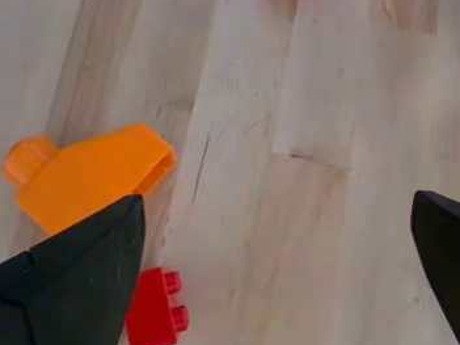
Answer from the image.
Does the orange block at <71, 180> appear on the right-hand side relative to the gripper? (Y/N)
N.
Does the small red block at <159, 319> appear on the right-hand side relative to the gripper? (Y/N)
N.
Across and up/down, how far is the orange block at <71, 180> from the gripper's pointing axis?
Left by 3.5 in and down by 1.0 in.
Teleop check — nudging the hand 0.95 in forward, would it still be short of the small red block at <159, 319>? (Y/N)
Y.
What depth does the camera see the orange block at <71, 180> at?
7.4 in.
